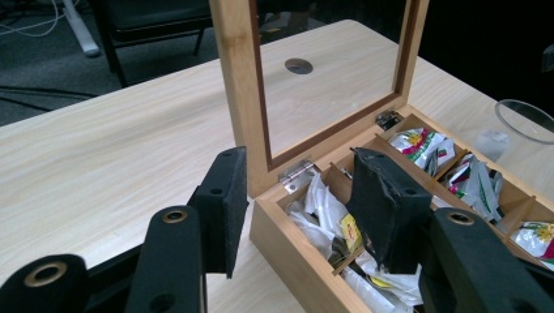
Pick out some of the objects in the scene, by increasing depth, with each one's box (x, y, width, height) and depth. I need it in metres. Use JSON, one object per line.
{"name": "tea bag packet", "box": [341, 267, 55, 46], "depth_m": 0.189}
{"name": "tea bag packet", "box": [355, 252, 68, 54], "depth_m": 0.194}
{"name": "wooden tea box", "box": [210, 0, 344, 312], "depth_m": 0.238}
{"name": "tea bag packet", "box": [489, 170, 14, 28], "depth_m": 0.276}
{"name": "tea bag packet", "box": [425, 138, 30, 38], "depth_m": 0.299}
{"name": "tea bag packet", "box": [389, 128, 57, 42], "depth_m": 0.311}
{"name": "black chair", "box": [89, 0, 124, 87], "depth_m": 0.908}

